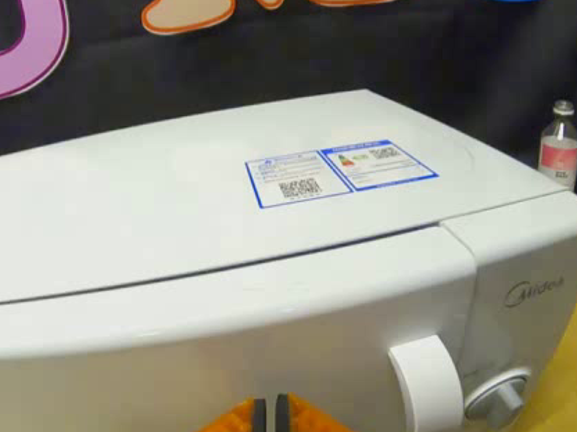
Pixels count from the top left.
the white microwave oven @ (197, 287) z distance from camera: 5.6 inches
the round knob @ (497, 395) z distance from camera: 7.4 inches
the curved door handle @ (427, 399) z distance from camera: 5.4 inches
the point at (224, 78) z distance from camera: 21.8 inches
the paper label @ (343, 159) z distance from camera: 9.0 inches
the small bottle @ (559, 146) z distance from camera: 19.6 inches
